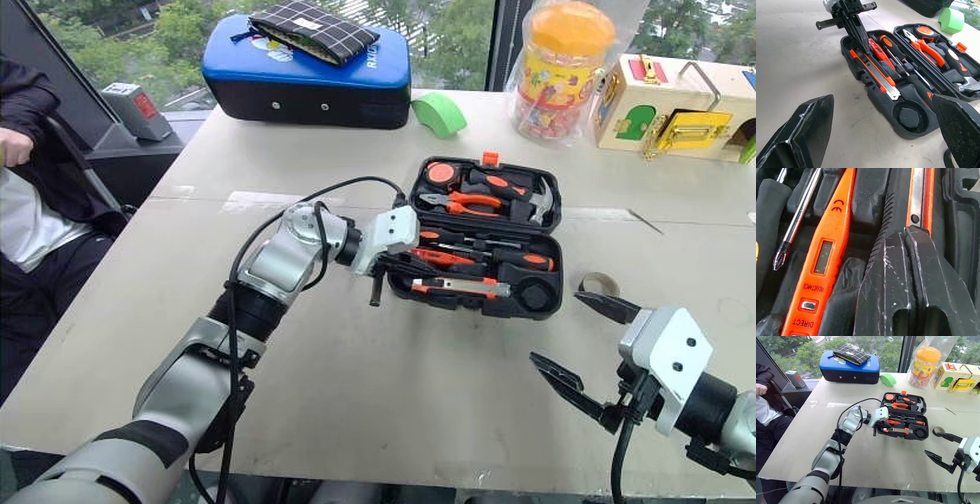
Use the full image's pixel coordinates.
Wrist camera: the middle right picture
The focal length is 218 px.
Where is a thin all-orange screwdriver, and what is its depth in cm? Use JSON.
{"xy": [820, 266], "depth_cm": 10.7}
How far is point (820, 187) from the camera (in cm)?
13.1
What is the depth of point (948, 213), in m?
0.121
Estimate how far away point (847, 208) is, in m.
0.123
